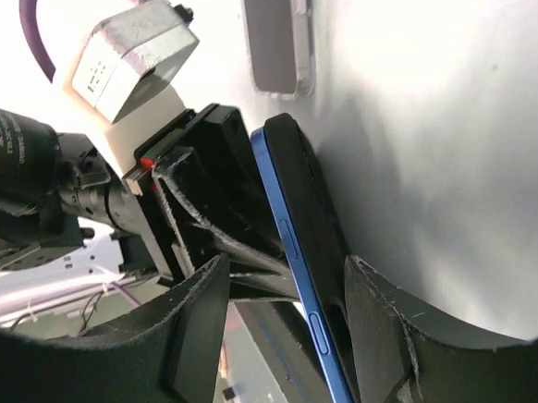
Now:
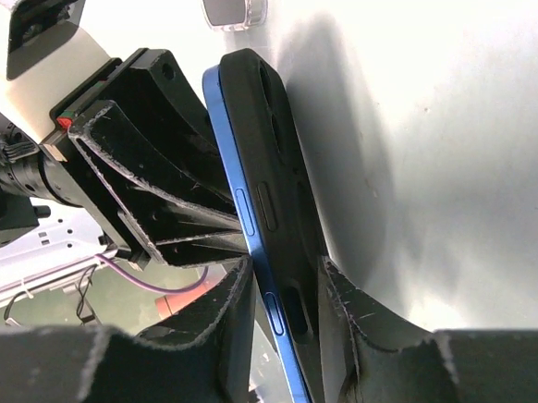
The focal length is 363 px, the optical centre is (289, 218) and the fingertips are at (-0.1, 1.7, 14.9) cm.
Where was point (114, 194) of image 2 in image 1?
[175, 228]
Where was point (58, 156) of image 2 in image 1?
[136, 190]
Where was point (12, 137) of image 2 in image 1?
[83, 165]
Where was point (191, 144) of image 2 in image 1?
[245, 191]
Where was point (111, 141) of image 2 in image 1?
[185, 183]
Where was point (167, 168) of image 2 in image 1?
[226, 211]
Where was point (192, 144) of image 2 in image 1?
[246, 191]
